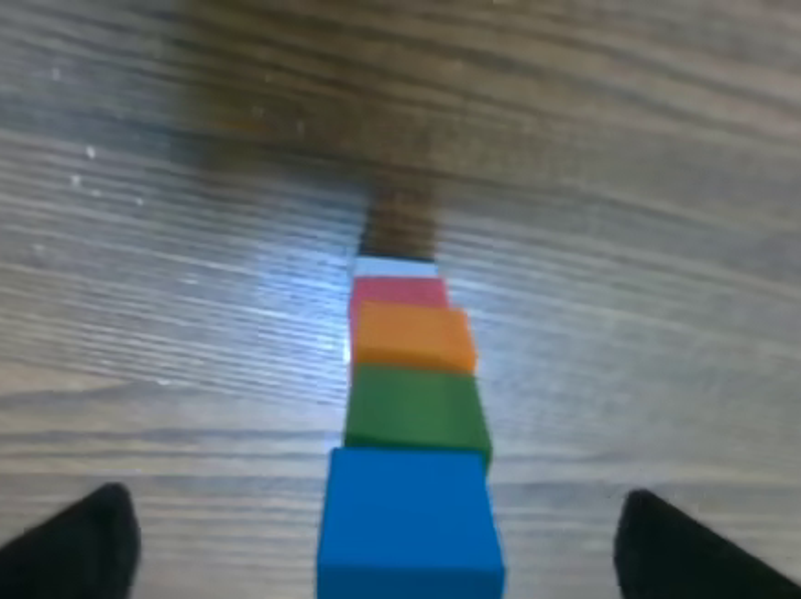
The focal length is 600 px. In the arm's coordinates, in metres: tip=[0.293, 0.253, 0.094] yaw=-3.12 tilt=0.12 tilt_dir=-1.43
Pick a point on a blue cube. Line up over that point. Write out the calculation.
Blue cube: at (409, 539)
Going straight down, the gripper lands at: (374, 520)
Error right in the image ~ 0.005 m
Error up in the image ~ 0.007 m (measured in the arm's xy plane; from this camera angle, the point appears below the landing spot)
Image right, in the arm's axes = (cos(yaw), sin(yaw)) = (cos(-3.12), sin(-3.12)) = (-1.000, -0.022)
Image up, in the arm's axes = (-sin(yaw), cos(yaw)) = (0.022, -1.000)
Move = error right * image right + error up * image up = 0.005 * (-1.000, -0.022) + 0.007 * (0.022, -1.000) = (-0.005, -0.007) m
New position = tip + move = (0.293, 0.253) + (-0.005, -0.007) = (0.288, 0.246) m
Distance to move = sqrt((-0.005)**2 + (-0.007)**2) = 0.009 m
Already lined up (within 0.02 m)? 0.009 < 0.02, so yes
